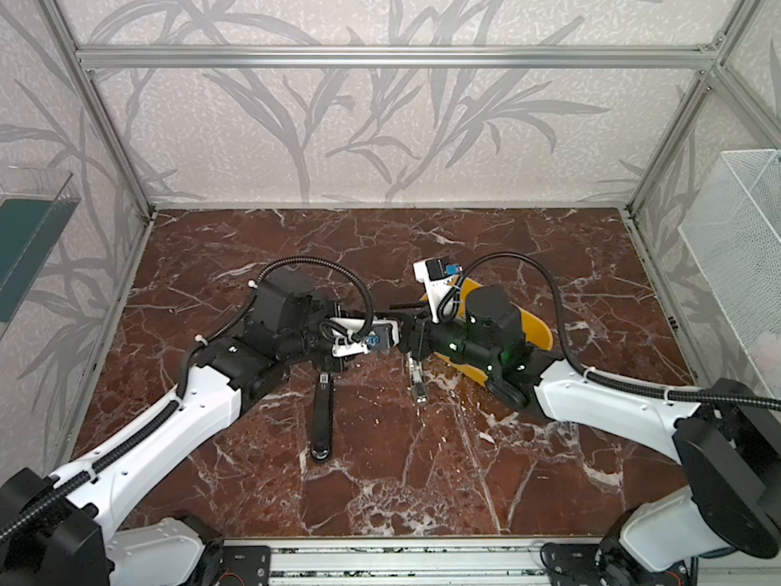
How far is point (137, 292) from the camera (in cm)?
108.4
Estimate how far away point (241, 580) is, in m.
0.74
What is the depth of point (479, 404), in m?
0.93
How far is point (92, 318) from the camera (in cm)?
106.1
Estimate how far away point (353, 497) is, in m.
0.83
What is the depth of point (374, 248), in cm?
116.2
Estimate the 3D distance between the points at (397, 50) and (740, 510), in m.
0.85
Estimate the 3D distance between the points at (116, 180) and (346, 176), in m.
0.52
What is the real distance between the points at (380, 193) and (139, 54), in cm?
58.7
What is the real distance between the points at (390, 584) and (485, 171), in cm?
85.6
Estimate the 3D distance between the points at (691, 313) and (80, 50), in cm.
132.2
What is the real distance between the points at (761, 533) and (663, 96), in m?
0.88
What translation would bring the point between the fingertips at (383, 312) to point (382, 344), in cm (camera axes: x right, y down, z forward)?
-0.7, 2.1, -16.9
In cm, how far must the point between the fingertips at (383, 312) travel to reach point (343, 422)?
22.8
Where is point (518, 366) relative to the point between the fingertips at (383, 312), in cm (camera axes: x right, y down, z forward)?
17.1, 5.2, -15.6
